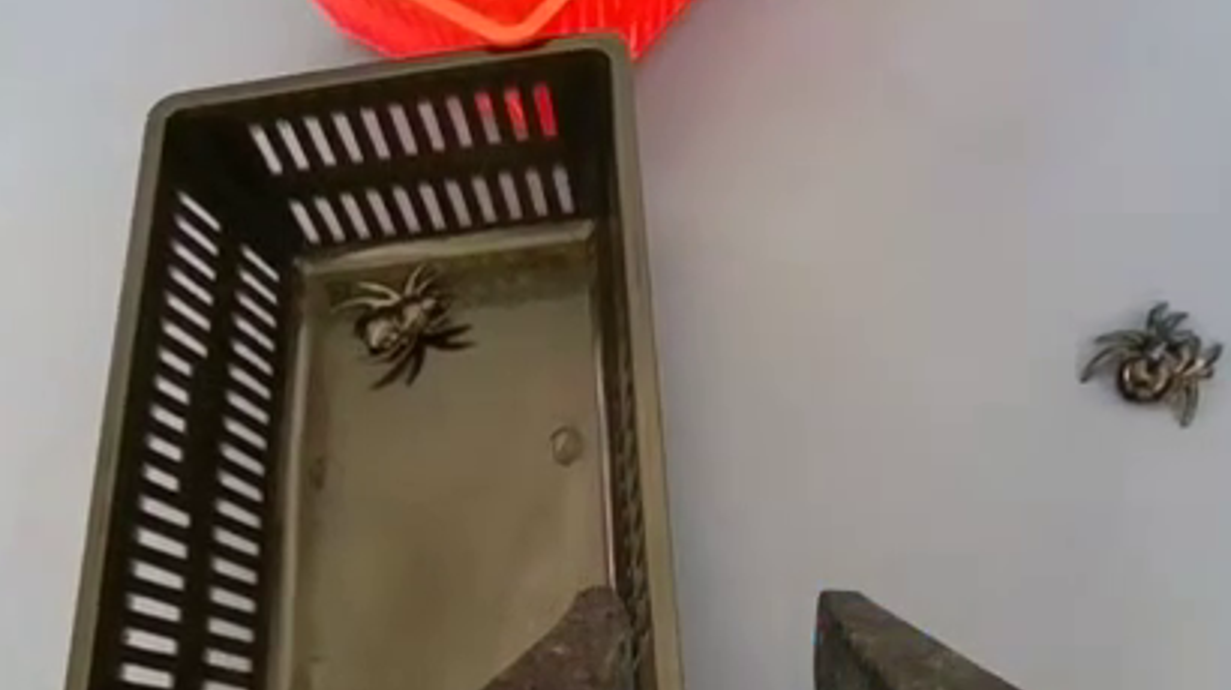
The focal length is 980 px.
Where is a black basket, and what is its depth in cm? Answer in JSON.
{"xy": [175, 574], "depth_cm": 20.4}
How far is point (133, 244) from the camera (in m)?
0.214
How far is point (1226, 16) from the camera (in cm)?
26.0
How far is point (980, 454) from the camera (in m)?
0.227
